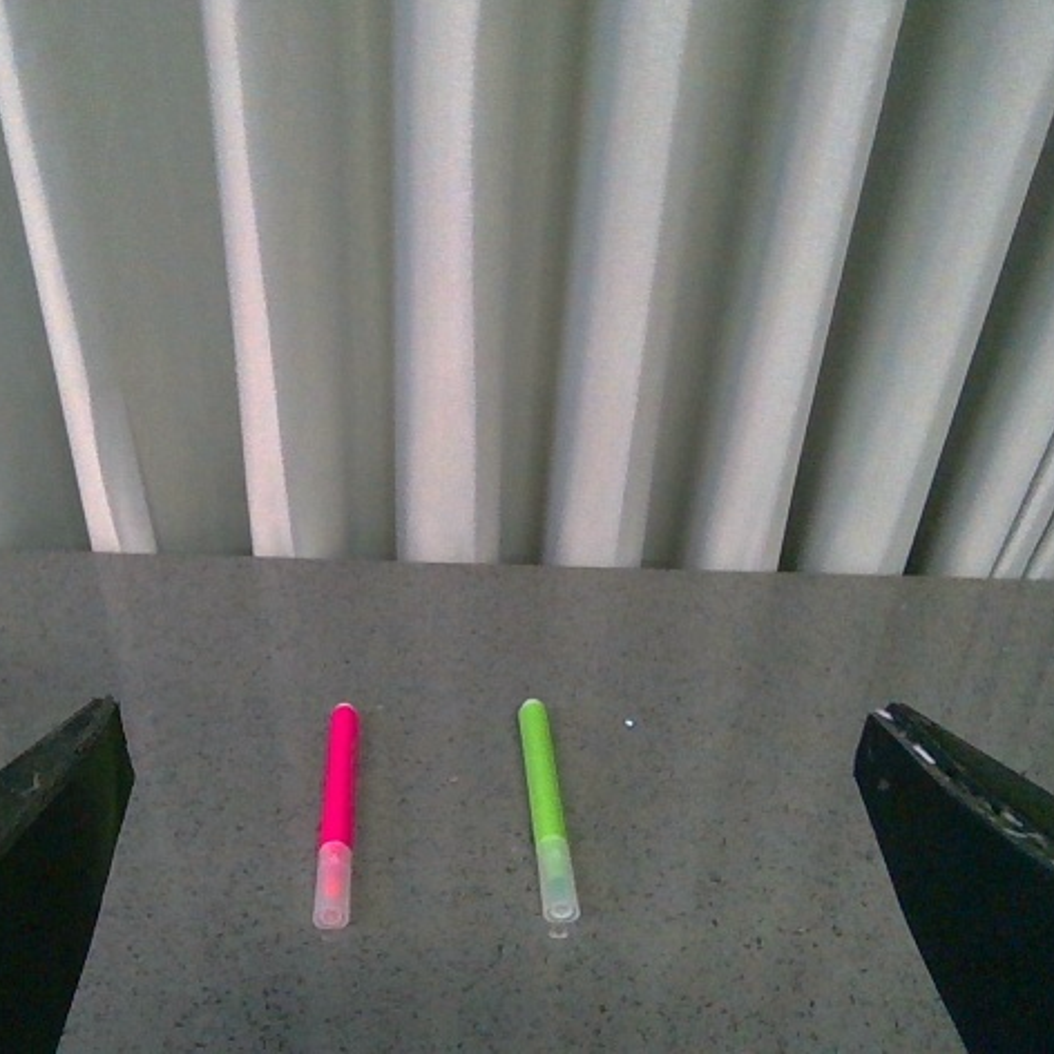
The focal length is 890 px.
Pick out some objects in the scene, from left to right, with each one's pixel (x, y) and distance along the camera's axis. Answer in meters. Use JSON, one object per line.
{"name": "pink marker", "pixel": [331, 909], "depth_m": 0.388}
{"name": "green marker", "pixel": [559, 901], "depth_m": 0.391}

